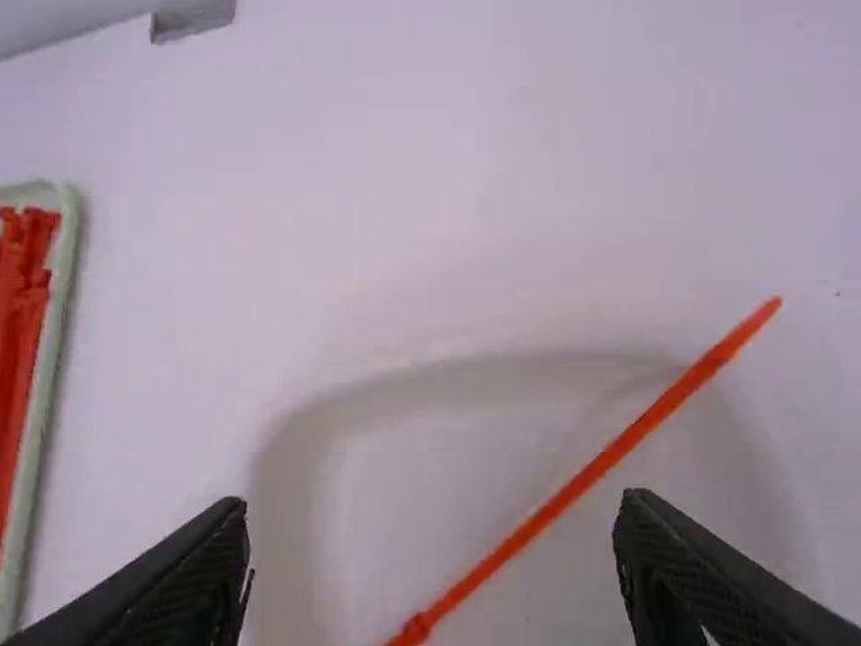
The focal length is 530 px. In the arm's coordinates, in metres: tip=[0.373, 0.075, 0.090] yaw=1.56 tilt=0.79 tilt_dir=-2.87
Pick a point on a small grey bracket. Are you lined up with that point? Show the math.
Small grey bracket: at (189, 20)
Going straight down, the gripper lands at: (520, 506)
Gap right in the picture: about -0.205 m
Gap up in the picture: about 0.309 m
Picture right, in the arm's axes = (cos(yaw), sin(yaw)) = (cos(1.56), sin(1.56)) = (0.011, 1.000)
Picture up, in the arm's axes = (-sin(yaw), cos(yaw)) = (-1.000, 0.011)
Move = gap right * picture right + gap up * picture up = -0.205 * (0.011, 1.000) + 0.309 * (-1.000, 0.011) = (-0.311, -0.202) m
Target = tip + move = (0.373, 0.075) + (-0.311, -0.202) = (0.062, -0.127) m
Length of the move = sqrt((-0.311)^2 + (-0.202)^2) = 0.371 m
Lined up (within 0.02 m)? 0.371 >= 0.02, so no
